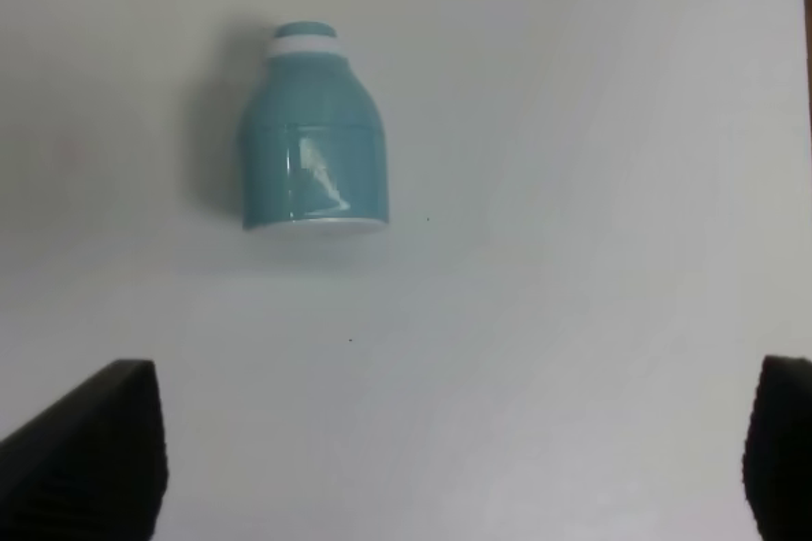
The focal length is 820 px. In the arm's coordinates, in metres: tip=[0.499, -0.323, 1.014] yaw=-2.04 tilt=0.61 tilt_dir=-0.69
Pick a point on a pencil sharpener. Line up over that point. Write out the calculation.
Pencil sharpener: at (314, 134)
Spot straight below the gripper: (353, 399)
Offset right in the image: about -0.022 m
Offset up in the image: about 0.101 m
Image right, in the arm's axes = (cos(yaw), sin(yaw)) = (cos(-2.04), sin(-2.04)) = (-0.452, -0.892)
Image up, in the arm's axes = (-sin(yaw), cos(yaw)) = (0.892, -0.452)
Move = offset right * image right + offset up * image up = -0.022 * (-0.452, -0.892) + 0.101 * (0.892, -0.452) = (0.100, -0.026) m
Goal = tip + move = (0.499, -0.323) + (0.100, -0.026) = (0.599, -0.349) m
Distance to move = sqrt(0.100^2 + (-0.026)^2) = 0.103 m
Lined up before the move (within 0.02 m)? 0.103 >= 0.02, so no
